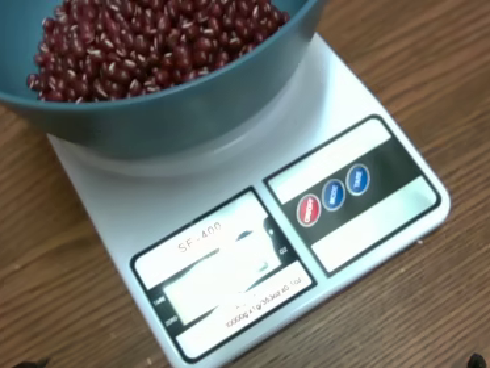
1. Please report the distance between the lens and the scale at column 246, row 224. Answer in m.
0.200
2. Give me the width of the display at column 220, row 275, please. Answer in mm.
67
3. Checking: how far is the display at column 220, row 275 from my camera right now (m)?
0.194
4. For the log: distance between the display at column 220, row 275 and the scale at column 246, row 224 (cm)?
2.7
